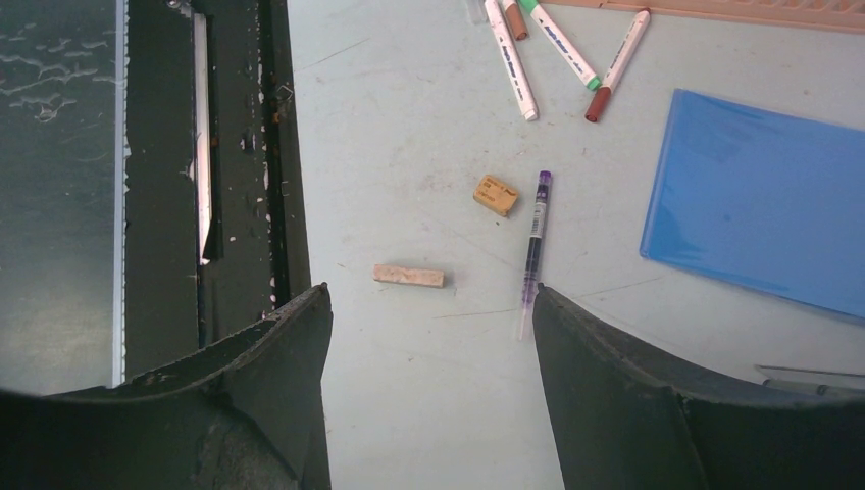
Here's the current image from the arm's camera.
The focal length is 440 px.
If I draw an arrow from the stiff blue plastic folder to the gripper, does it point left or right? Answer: left
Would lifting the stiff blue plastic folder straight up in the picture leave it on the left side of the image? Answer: no
